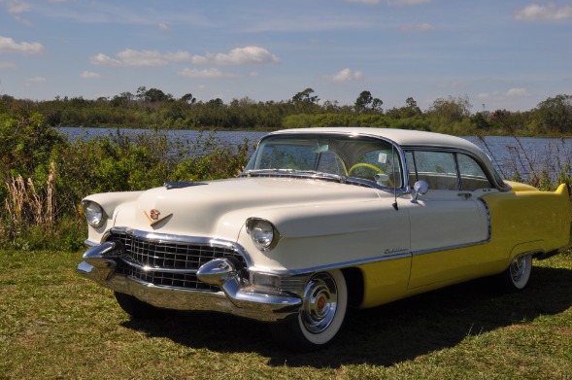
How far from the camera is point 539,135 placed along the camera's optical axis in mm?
15785

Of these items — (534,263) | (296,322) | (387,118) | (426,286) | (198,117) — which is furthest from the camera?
(387,118)

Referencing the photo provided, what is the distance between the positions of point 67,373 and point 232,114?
2542cm

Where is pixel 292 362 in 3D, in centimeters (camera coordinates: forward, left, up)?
(475, -4, -111)

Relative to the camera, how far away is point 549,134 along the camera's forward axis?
12.4 meters

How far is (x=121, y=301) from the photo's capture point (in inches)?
228

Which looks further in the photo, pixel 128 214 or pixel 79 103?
pixel 79 103

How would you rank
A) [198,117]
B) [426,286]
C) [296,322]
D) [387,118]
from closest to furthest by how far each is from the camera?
[296,322] < [426,286] < [198,117] < [387,118]

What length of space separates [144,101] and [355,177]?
79.7 ft

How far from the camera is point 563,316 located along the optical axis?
245 inches

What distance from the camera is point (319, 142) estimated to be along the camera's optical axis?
617 centimetres

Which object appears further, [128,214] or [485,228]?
[485,228]

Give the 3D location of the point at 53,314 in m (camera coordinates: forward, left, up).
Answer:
(5.90, 1.85, -0.99)

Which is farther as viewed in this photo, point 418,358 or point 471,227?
point 471,227

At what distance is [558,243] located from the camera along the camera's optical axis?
758 cm

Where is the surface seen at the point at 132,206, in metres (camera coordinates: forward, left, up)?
(5.51, 1.14, -0.12)

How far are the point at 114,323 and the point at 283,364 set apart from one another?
162 centimetres

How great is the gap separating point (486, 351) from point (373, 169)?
1.65m

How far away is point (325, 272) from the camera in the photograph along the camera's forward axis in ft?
16.3

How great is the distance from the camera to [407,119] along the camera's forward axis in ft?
89.8

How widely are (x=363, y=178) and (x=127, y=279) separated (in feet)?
6.51

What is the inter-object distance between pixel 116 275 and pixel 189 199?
0.83 m

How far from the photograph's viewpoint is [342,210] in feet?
16.6
